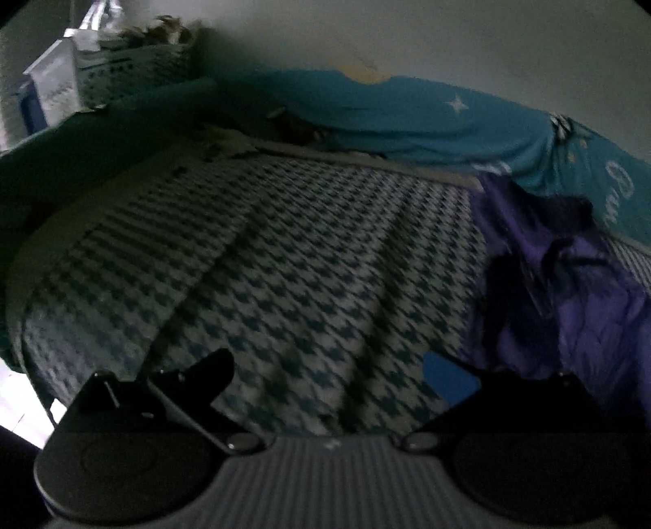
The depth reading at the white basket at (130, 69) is 39.5 cm.
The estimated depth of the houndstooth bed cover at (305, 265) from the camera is 29.6 cm.
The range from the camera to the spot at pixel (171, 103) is 43.3 cm.
